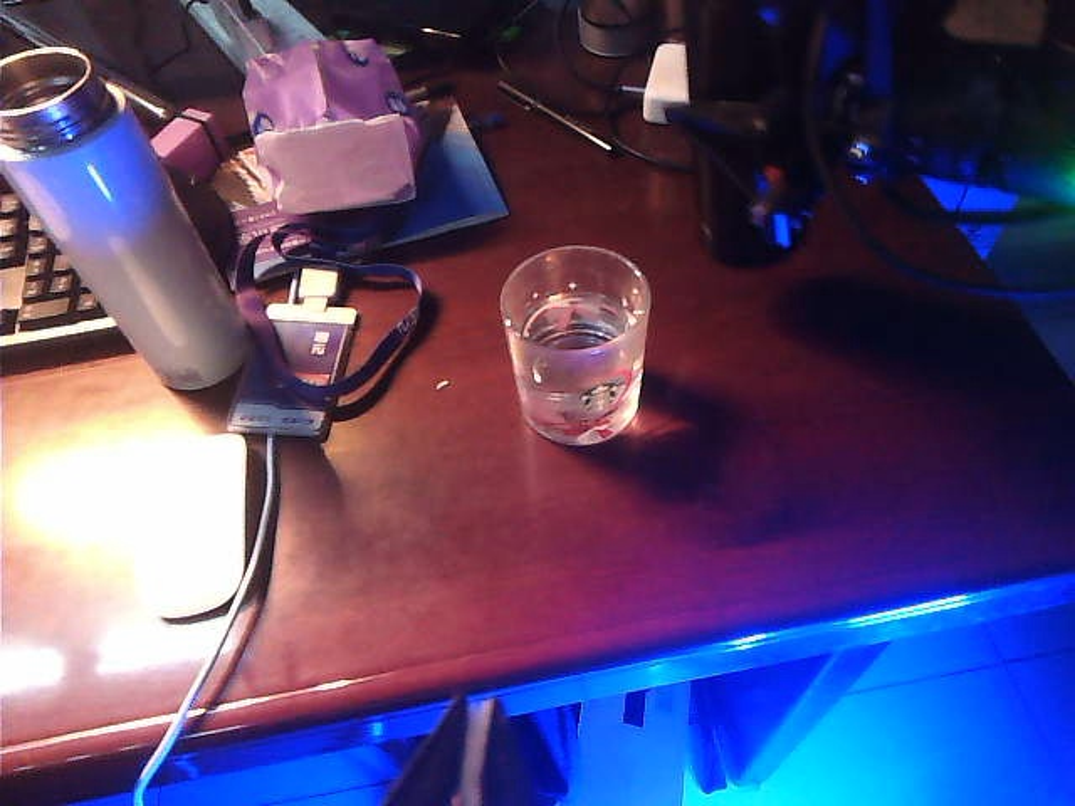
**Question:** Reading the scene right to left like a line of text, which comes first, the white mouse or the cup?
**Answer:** the cup

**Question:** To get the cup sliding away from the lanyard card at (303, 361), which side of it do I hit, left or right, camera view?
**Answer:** left

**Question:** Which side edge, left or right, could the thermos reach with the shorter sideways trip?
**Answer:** right

